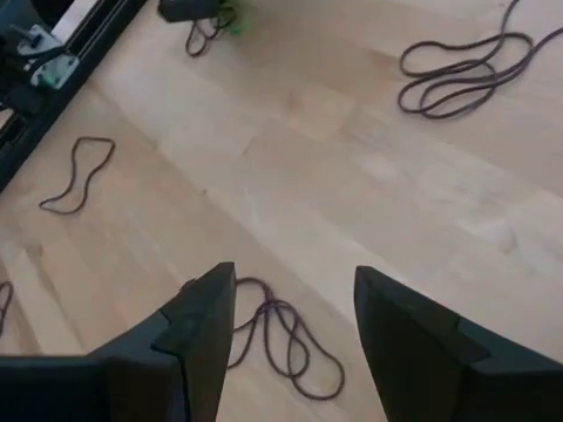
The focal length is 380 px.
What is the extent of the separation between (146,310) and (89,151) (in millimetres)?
229

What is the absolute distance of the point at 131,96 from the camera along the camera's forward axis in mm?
453

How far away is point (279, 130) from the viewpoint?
34.1 centimetres

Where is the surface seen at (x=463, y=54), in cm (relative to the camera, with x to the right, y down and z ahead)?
(13.7, -11.8, 29.2)

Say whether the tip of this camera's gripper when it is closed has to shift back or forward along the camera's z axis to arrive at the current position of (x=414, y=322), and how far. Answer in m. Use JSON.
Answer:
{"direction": "back", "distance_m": 0.036}

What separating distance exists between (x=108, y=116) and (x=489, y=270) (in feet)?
1.43

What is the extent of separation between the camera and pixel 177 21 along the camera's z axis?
351 millimetres

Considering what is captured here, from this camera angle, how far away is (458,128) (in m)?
0.28

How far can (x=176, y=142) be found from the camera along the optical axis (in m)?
0.39

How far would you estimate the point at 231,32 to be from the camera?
0.41m

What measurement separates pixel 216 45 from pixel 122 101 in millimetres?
139

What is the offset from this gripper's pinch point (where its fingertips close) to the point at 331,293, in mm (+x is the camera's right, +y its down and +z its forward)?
(31, 40, 164)

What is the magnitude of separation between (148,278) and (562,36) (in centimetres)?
37.2

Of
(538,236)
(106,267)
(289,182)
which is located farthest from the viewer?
(106,267)

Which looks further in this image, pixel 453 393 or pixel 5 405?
pixel 453 393

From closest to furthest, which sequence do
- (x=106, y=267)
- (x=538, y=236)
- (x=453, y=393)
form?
1. (x=453, y=393)
2. (x=538, y=236)
3. (x=106, y=267)

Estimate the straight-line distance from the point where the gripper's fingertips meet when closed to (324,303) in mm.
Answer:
172

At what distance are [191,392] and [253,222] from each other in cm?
25.9

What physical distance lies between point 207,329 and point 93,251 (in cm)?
37.1

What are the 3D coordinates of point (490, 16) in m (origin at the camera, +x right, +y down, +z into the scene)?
(0.157, -0.146, 0.293)

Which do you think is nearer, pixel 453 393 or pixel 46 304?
pixel 453 393

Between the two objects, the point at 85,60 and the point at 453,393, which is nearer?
the point at 453,393

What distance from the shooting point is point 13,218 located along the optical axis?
18.71 inches

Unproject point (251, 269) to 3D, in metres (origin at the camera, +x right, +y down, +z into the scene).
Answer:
(-0.025, 0.047, 0.306)

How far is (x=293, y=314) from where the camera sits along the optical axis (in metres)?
0.28

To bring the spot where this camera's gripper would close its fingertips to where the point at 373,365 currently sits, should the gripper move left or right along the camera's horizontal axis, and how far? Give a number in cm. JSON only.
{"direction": "right", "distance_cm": 1.8}

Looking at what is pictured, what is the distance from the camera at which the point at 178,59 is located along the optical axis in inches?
17.31
